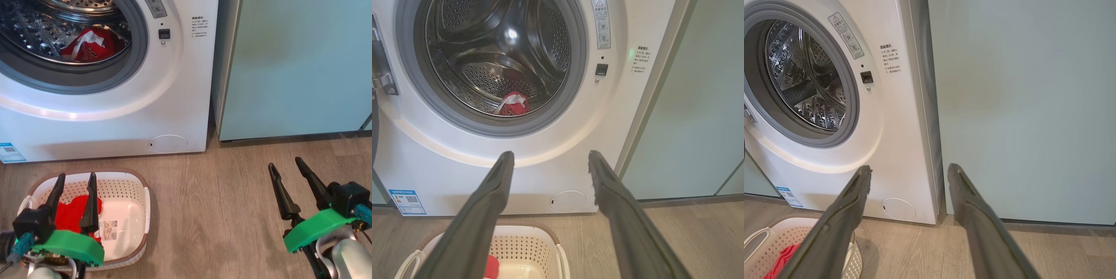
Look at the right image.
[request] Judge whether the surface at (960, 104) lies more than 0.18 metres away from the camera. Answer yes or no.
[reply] yes
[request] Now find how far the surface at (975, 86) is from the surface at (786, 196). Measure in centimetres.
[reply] 78.3 centimetres
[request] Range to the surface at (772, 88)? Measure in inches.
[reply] 19.4 inches
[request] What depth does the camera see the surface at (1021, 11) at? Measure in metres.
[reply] 0.279 metres
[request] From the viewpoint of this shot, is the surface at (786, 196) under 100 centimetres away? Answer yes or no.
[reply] yes
